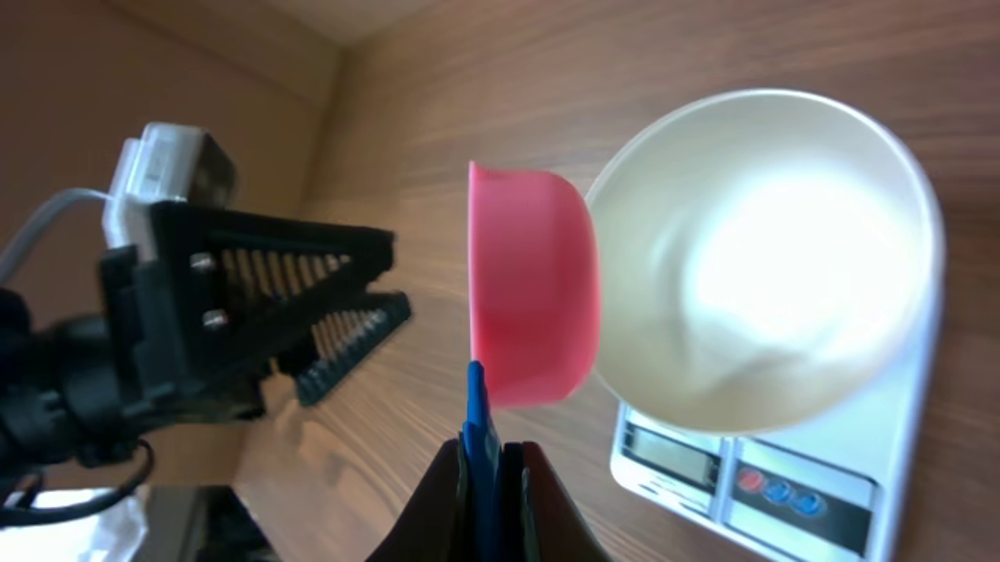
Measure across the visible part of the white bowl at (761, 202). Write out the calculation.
Actual size ≈ 15.6 cm
Edge pixels: (758, 89), (776, 426)
Size in pixels = √((776 − 758)² + (426 − 89)²) = 337 px
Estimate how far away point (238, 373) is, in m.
0.167
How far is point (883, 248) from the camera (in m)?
0.232
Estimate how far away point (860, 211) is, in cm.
24.3
